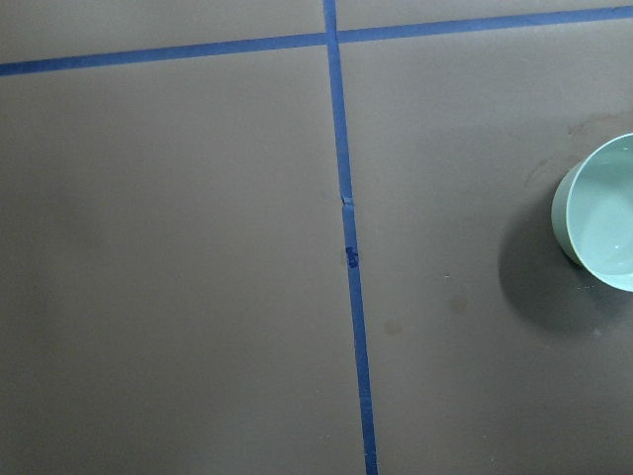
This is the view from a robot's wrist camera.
### Depth to the spot at (442,368), please. Report lengths in centimetres.
38.5 cm

### How far is the spot at (244,161) from me, looking through this camera, in centimetres?
37.7 cm

### From the viewpoint of this shot, is the spot at (241,332) under 20 cm away?
No

### Estimate how far from the lens the spot at (302,440) is. Report lengths in centimetres.
38.6 cm

### Where along the depth axis is the spot at (143,206), counting from the camera, in centimetres?
37.7 cm

### Does the gap between the lens and the spot at (261,160) exceed 70 cm?
No

